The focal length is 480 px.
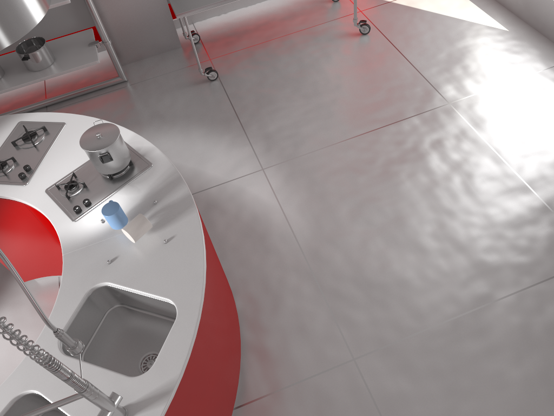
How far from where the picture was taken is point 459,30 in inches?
164

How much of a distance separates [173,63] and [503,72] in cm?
281

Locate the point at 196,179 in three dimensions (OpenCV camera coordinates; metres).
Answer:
(-0.58, -0.21, 3.46)

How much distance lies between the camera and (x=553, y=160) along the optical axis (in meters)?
3.16

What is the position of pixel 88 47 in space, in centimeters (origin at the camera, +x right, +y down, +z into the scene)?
(-155, -132, 396)

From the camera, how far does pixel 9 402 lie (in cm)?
170

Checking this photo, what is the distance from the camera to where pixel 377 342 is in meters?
2.56

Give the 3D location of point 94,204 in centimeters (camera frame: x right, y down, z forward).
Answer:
(-84, -2, 222)

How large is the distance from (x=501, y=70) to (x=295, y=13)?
1.99 metres

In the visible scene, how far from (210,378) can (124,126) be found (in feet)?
8.47

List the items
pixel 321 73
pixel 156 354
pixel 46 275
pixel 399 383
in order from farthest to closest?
pixel 321 73 > pixel 46 275 > pixel 399 383 > pixel 156 354

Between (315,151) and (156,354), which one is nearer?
(156,354)

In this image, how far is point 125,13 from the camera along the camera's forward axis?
4139 mm

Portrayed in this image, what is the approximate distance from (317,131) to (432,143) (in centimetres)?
83

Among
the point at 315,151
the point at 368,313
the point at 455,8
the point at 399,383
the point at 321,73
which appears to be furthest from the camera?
the point at 455,8

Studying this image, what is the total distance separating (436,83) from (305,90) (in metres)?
1.04

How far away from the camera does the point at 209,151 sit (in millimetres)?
3626

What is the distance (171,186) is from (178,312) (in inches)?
25.9

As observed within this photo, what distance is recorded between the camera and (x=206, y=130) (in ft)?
12.4

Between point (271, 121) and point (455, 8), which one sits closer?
point (271, 121)

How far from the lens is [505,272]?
8.91ft

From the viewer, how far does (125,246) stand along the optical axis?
2057 mm

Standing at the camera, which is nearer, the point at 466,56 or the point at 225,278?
the point at 225,278
